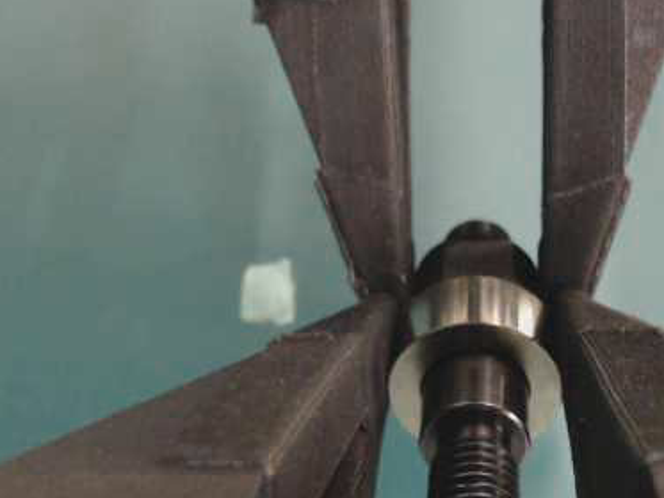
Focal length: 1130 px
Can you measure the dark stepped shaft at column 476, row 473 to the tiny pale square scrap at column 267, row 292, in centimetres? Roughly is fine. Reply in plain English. The 3D distance between the dark stepped shaft at column 476, row 473 and the tiny pale square scrap at column 267, row 292 comes to 13 cm.
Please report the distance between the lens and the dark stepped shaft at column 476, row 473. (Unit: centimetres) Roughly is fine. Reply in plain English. The dark stepped shaft at column 476, row 473 is at a depth of 15 cm.
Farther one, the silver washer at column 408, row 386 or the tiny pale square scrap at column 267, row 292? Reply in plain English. Of the two, the silver washer at column 408, row 386 and the tiny pale square scrap at column 267, row 292, the farther is the tiny pale square scrap.
